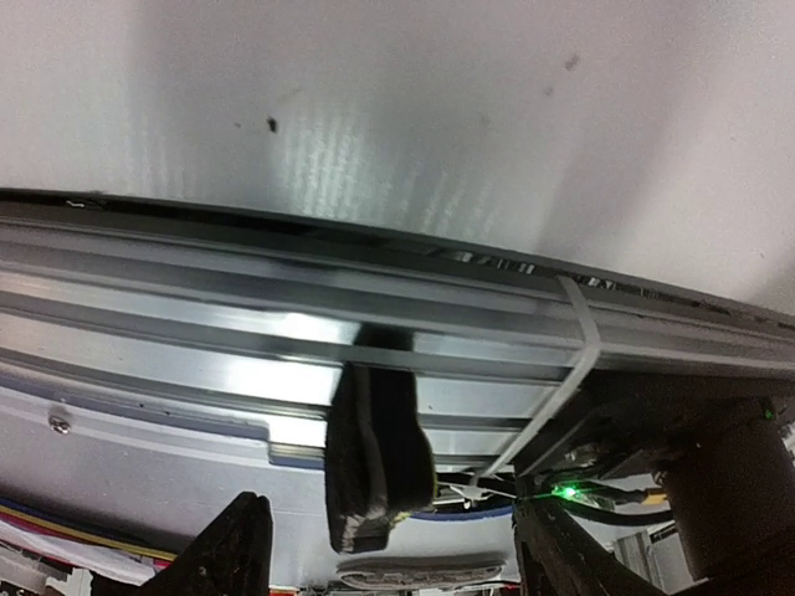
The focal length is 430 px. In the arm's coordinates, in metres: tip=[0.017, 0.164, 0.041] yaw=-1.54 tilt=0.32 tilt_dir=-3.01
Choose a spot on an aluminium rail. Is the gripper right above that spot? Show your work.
Aluminium rail: pixel (188, 323)
Going straight down, the gripper lands at: (398, 512)
Error right in the picture: about -0.052 m
Error up in the picture: about 0.027 m
Picture right, in the arm's axes = (cos(yaw), sin(yaw)) = (cos(-1.54), sin(-1.54)) = (0.031, -1.000)
Picture up, in the arm's axes = (-sin(yaw), cos(yaw)) = (1.000, 0.031)
Move = error right * picture right + error up * picture up = -0.052 * (0.031, -1.000) + 0.027 * (1.000, 0.031) = (0.025, 0.053) m
New position = tip + move = (0.017, 0.164) + (0.025, 0.053) = (0.042, 0.217) m
Distance to move = sqrt(0.025^2 + 0.053^2) = 0.059 m
Lined up (within 0.02 m)? 0.059 >= 0.02, so no
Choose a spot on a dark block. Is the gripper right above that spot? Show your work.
Dark block: pixel (372, 460)
Going straight down, the gripper lands at: (398, 512)
Error right in the picture: about -0.006 m
Error up in the picture: about 0.009 m
Picture right, in the arm's axes = (cos(yaw), sin(yaw)) = (cos(-1.54), sin(-1.54)) = (0.031, -1.000)
Picture up, in the arm's axes = (-sin(yaw), cos(yaw)) = (1.000, 0.031)
Move = error right * picture right + error up * picture up = -0.006 * (0.031, -1.000) + 0.009 * (1.000, 0.031) = (0.009, 0.006) m
New position = tip + move = (0.017, 0.164) + (0.009, 0.006) = (0.026, 0.170) m
Distance to move = sqrt(0.009^2 + 0.006^2) = 0.011 m
Lined up (within 0.02 m)? 0.011 < 0.02, so yes
